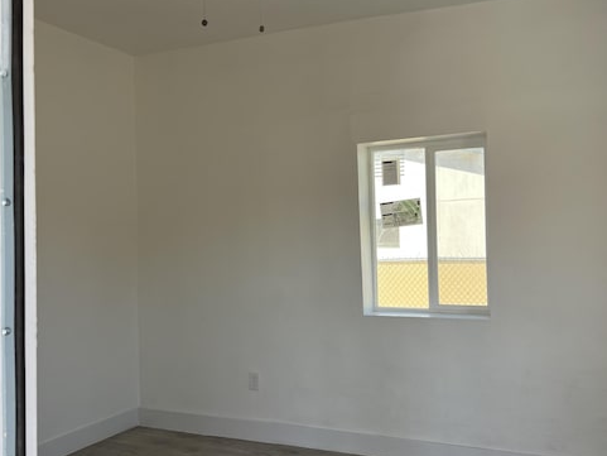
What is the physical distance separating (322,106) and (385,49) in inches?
20.6

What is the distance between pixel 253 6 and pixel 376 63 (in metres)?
0.80

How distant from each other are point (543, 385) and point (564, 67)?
1739 mm

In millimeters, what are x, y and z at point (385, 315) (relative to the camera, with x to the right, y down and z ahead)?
(509, 539, 3548)

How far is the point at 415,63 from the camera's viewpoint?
3.43m

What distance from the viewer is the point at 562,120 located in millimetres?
3058

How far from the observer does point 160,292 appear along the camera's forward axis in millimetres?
4258

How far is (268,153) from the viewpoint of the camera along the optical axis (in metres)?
3.87

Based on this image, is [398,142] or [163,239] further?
[163,239]

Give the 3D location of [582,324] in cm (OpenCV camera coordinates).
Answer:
(149, 51, 300)

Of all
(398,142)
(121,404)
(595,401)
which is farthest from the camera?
(121,404)

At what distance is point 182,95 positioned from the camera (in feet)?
13.8

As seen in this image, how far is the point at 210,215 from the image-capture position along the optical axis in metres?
4.08

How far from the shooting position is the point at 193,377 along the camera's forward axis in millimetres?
4136

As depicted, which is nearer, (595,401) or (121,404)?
(595,401)

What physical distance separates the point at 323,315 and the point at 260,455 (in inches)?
37.7

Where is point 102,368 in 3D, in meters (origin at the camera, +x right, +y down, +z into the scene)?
(-1.37, 0.96, 4.05)

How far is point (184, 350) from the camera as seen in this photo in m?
4.17

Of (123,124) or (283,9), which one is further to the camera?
(123,124)

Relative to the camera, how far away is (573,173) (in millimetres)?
3033

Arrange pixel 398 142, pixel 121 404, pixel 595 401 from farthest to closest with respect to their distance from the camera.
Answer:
1. pixel 121 404
2. pixel 398 142
3. pixel 595 401

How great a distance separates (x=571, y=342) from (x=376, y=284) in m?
1.21

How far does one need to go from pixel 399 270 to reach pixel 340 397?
34.8 inches
